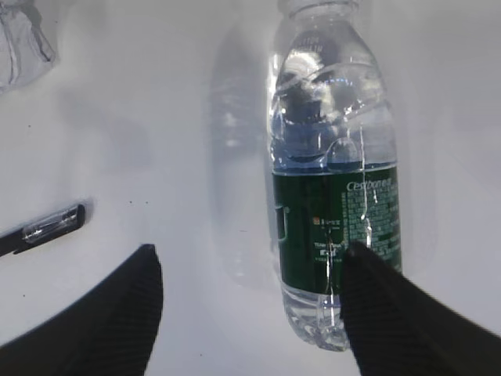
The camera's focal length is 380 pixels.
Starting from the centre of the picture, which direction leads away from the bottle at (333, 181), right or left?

left

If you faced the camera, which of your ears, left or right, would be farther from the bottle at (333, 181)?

right

